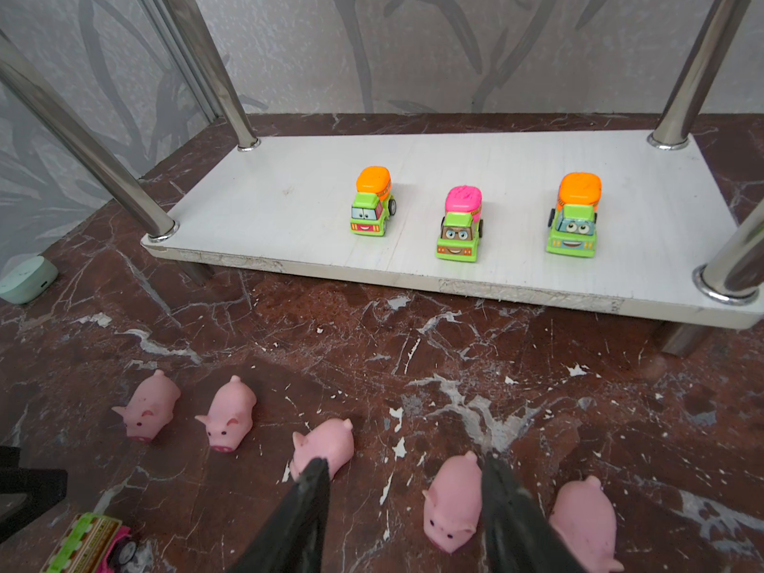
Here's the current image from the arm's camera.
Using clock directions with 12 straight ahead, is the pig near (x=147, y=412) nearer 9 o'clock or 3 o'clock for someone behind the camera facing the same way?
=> 9 o'clock
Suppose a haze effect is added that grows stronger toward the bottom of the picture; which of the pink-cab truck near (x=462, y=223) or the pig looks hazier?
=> the pig
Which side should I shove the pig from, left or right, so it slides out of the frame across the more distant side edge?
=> left
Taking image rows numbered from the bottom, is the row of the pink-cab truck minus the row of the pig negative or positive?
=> positive
